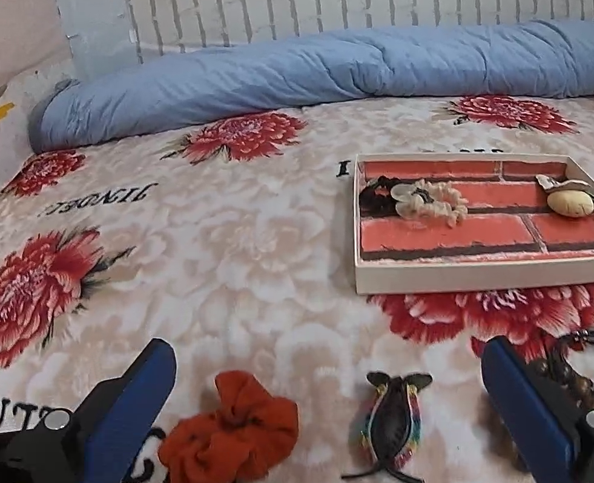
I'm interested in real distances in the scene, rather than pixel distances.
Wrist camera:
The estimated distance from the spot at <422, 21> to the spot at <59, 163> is 47.7 inches.
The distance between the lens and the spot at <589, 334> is 9.2 inches.
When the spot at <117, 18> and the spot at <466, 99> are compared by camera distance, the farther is the spot at <117, 18>.
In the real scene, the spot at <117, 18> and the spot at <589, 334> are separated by 59.0 inches, point to point.
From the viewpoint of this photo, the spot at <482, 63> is 29.6 inches away.
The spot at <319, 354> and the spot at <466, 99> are 29.9 inches apart.
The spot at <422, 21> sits 42.0 inches from the camera.
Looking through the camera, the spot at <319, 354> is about 11.5 inches away.
